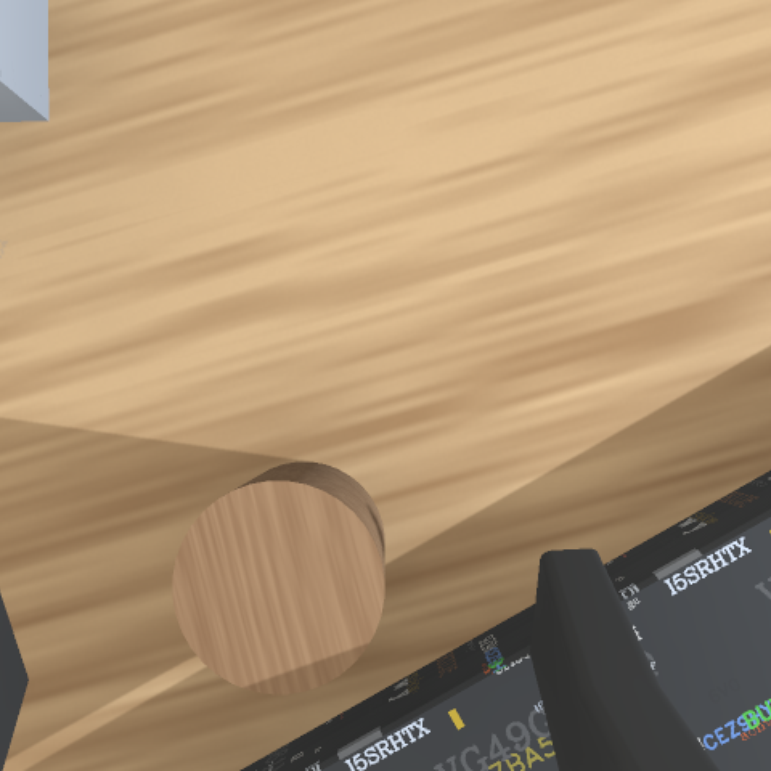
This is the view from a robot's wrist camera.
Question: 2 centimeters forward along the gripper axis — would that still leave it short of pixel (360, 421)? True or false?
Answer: true

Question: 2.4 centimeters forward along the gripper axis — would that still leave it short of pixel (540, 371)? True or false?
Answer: true

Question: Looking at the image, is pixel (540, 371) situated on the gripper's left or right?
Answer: right

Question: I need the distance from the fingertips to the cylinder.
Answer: 1.2 centimeters

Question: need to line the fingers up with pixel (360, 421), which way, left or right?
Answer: right

